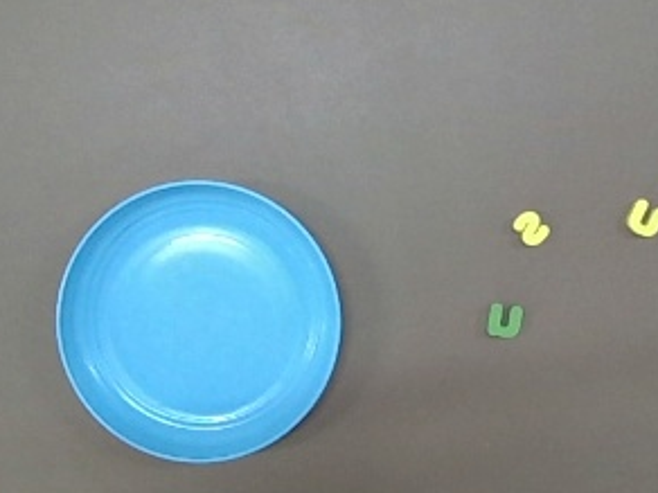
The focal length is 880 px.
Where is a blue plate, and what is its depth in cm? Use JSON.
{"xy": [197, 323], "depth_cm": 62.6}
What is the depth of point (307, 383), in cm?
61.8
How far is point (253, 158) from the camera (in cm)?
62.8
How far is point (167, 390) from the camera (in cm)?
62.6
